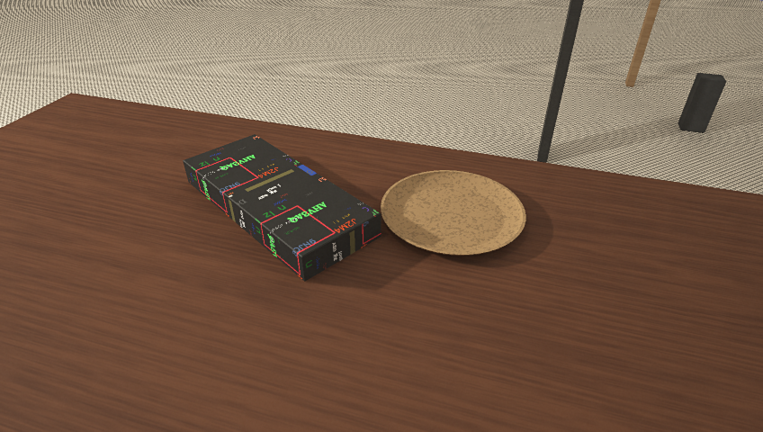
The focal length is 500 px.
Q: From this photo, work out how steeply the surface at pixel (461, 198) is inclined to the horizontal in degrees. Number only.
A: 0
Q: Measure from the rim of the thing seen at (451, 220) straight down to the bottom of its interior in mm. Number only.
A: 9
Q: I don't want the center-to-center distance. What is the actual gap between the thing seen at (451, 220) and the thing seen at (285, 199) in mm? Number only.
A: 7
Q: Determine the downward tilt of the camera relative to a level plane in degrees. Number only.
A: 36
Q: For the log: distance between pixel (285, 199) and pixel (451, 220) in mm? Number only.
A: 159
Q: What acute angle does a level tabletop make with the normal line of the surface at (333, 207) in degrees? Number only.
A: 90
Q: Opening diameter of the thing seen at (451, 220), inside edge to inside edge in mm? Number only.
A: 134
